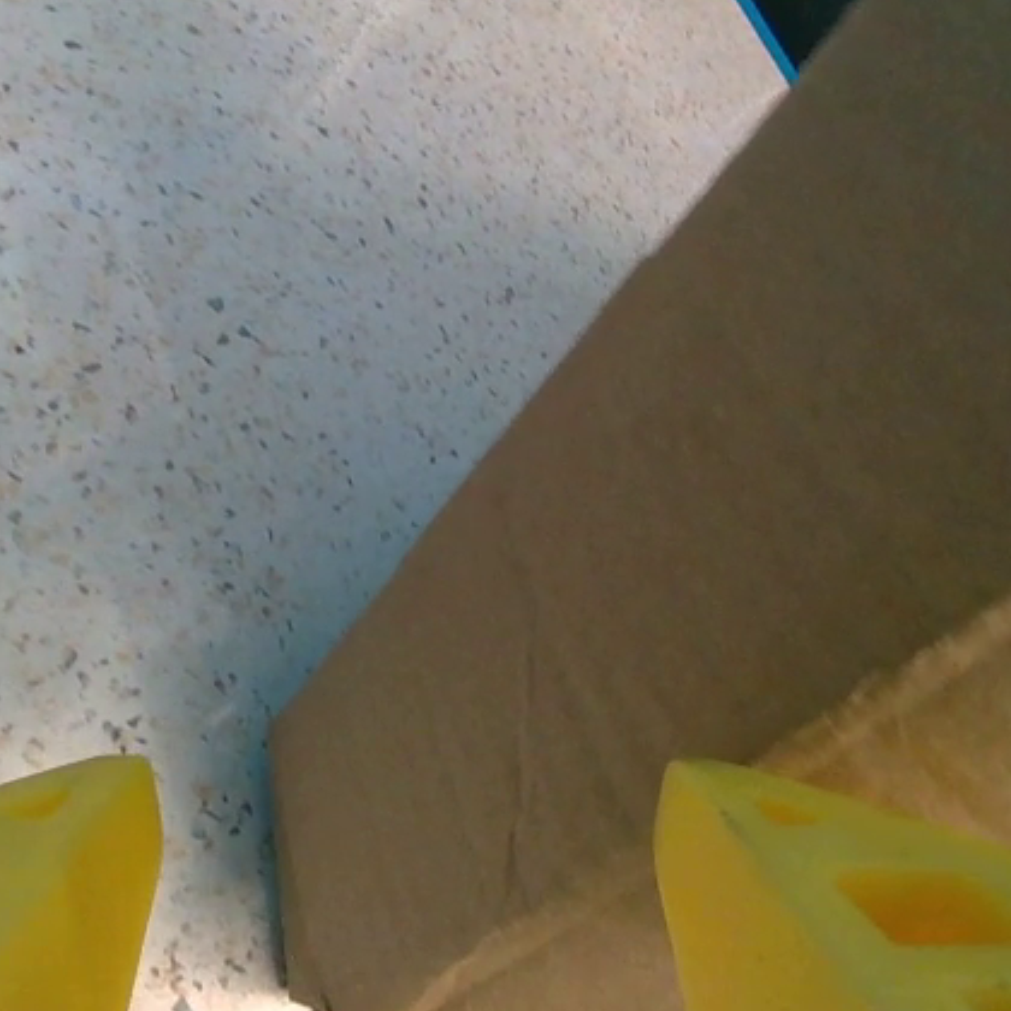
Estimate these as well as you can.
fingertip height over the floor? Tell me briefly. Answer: I'd estimate 8.3 cm.
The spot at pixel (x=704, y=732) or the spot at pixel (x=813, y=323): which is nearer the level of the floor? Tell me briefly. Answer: The spot at pixel (x=704, y=732) is lower.
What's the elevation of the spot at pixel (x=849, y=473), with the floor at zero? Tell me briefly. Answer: It's 12.7 cm up.
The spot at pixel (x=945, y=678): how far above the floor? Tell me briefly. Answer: Its height is 12.6 cm.
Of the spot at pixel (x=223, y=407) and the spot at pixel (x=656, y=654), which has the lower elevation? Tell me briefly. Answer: It's the spot at pixel (x=223, y=407).
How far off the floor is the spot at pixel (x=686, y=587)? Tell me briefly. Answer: It's 10.5 cm up.
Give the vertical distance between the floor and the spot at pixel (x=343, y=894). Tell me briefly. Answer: It's 2.3 cm up.
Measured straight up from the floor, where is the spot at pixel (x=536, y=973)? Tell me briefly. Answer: It's 6.0 cm up.
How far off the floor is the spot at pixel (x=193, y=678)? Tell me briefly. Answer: Its height is 0.0 cm.
